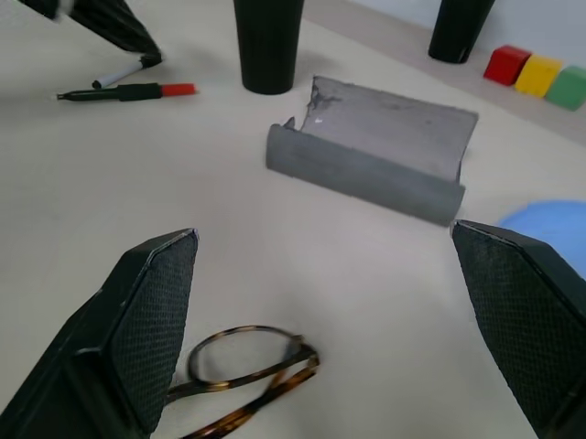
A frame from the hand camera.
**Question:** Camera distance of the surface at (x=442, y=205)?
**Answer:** 10.2 inches

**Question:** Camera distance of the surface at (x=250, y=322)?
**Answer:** 7.4 inches

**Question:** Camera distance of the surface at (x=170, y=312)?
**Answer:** 3.1 inches

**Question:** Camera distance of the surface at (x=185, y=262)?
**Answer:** 3.5 inches

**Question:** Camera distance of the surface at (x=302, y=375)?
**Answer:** 6.7 inches

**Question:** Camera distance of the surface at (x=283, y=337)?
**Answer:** 7.2 inches

